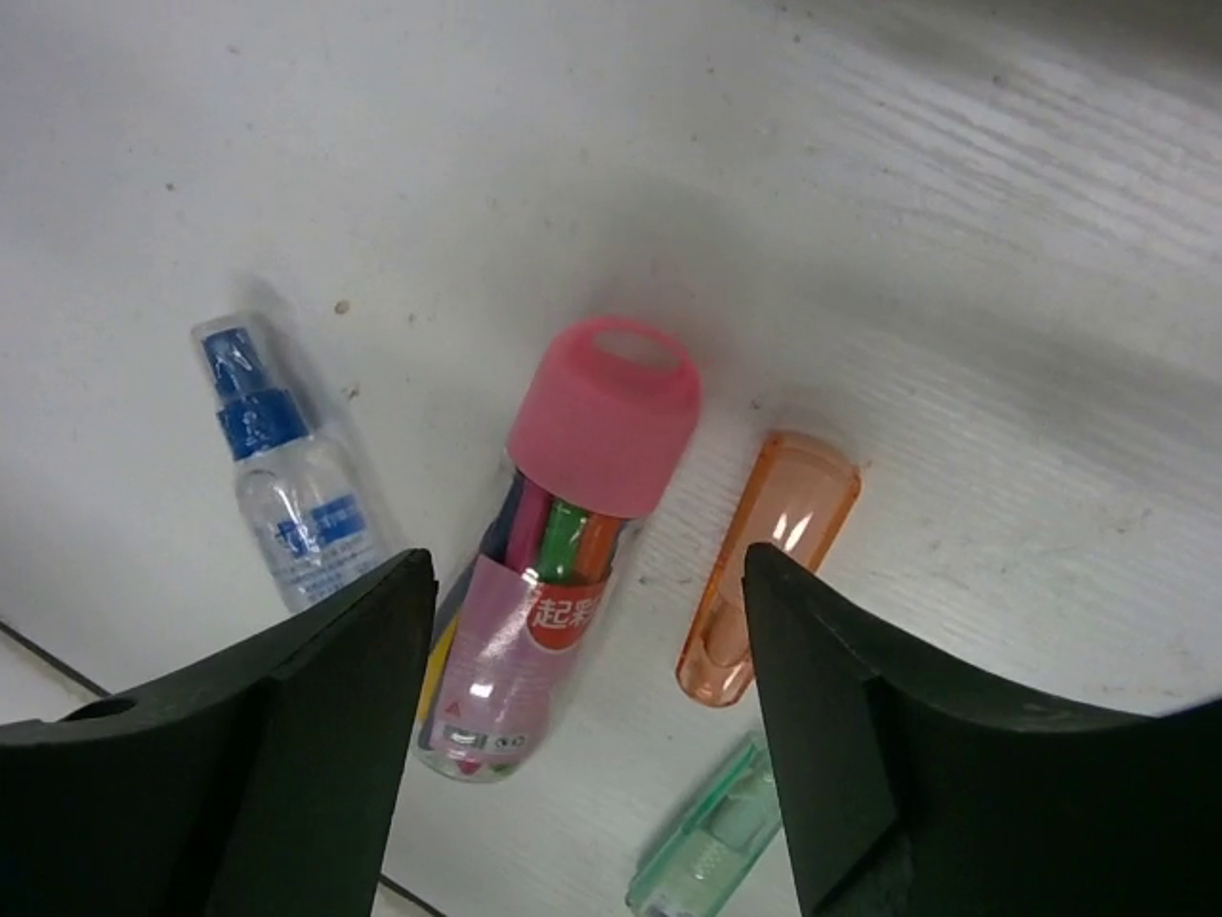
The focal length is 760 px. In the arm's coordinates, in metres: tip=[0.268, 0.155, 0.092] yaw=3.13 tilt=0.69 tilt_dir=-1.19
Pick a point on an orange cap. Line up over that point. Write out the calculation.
Orange cap: pixel (804, 486)
Where the gripper would land: (636, 511)
Gap right in the picture ≈ 0.037 m
Gap up in the picture ≈ 0.003 m
Picture right, in the arm's axes = (cos(yaw), sin(yaw)) = (cos(3.13), sin(3.13)) = (-1.000, 0.012)
Picture up, in the arm's axes = (-sin(yaw), cos(yaw)) = (-0.012, -1.000)
Move = gap right * picture right + gap up * picture up = 0.037 * (-1.000, 0.012) + 0.003 * (-0.012, -1.000) = (-0.037, -0.003) m
Target = tip + move = (0.268, 0.155) + (-0.037, -0.003) = (0.231, 0.152) m
Length of the move = sqrt((-0.037)^2 + (-0.003)^2) = 0.037 m
Lined up already (within 0.02 m)? 0.037 >= 0.02, so no
